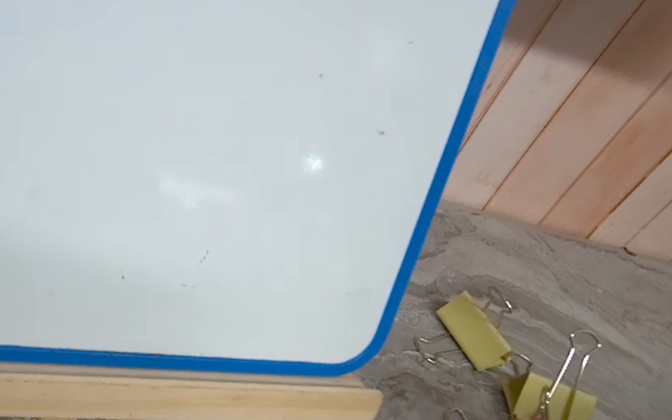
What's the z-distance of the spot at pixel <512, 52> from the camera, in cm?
55.1
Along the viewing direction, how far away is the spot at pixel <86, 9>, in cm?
14.4
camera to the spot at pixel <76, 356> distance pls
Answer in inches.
6.5
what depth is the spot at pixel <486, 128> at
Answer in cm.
58.5
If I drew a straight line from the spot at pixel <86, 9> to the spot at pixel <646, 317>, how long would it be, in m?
0.569
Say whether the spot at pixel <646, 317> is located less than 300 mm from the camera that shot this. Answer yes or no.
No
